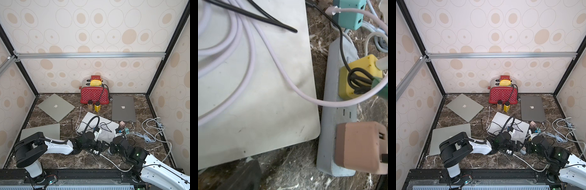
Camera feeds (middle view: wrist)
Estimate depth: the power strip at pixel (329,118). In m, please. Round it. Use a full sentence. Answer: Measured from the camera, the power strip at pixel (329,118) is 0.15 m away.
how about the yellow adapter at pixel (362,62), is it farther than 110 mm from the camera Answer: yep
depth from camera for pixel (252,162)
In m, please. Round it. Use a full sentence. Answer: In camera coordinates, pixel (252,162) has a depth of 0.10 m.
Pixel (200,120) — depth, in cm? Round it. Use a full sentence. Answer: Looking through the camera, pixel (200,120) is about 10 cm away.
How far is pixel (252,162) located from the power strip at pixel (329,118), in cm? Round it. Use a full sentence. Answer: The actual distance between pixel (252,162) and the power strip at pixel (329,118) is close to 9 cm.
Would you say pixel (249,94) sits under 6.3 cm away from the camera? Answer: nope
